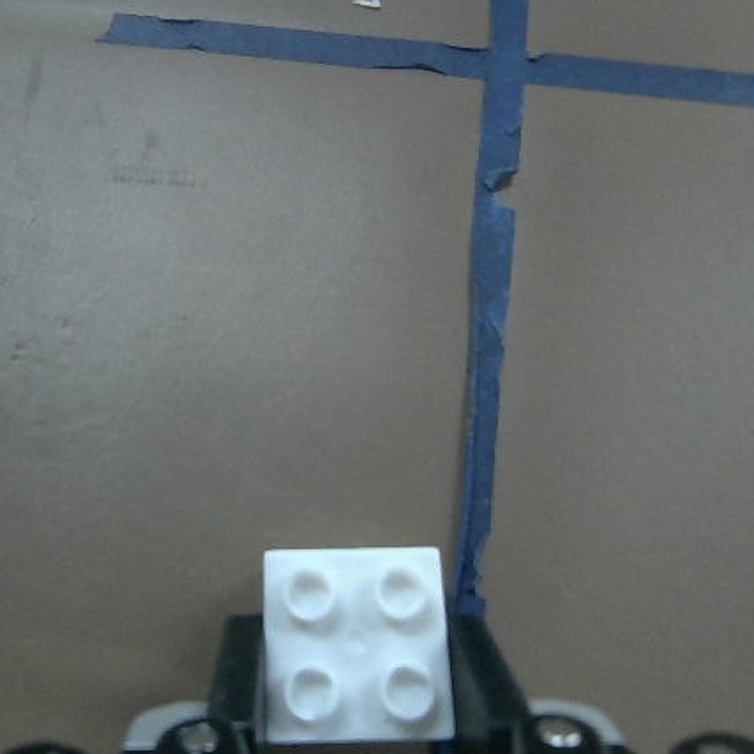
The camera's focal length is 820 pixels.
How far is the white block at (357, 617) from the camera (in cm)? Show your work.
Actual size: about 3.2 cm
Opposite edges: (356, 550), (359, 741)
Size in the image = sqrt((359 - 356)^2 + (741 - 550)^2) = 191 px
Depth = focal length * actual size / size in the image = 820 * 3.2 / 191 = 13.7 cm
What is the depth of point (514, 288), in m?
0.19
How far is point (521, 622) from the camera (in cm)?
16.2
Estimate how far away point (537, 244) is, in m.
0.19
